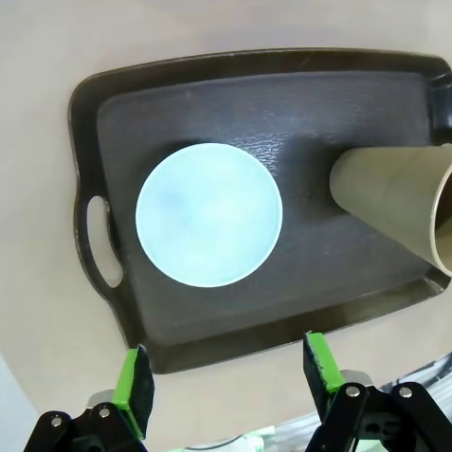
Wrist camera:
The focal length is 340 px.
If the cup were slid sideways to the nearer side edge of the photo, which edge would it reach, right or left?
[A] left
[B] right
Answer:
[B] right
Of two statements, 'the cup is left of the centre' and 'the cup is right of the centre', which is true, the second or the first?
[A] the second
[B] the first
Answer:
[A] the second
